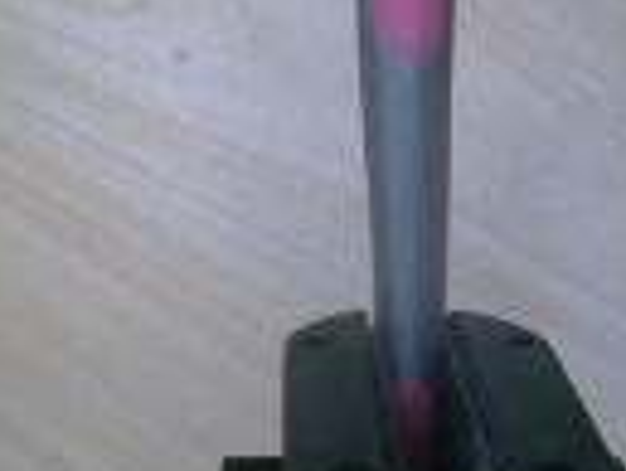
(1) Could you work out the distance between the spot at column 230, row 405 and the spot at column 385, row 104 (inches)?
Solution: 4.7 in.
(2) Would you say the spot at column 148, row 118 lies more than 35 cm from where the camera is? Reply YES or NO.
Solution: NO.
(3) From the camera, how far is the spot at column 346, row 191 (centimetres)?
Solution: 19.9 cm.
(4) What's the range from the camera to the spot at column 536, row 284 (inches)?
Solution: 7.4 in.
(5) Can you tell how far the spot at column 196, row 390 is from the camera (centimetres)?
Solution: 19.8 cm.
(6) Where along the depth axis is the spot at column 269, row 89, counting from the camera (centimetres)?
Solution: 20.7 cm.
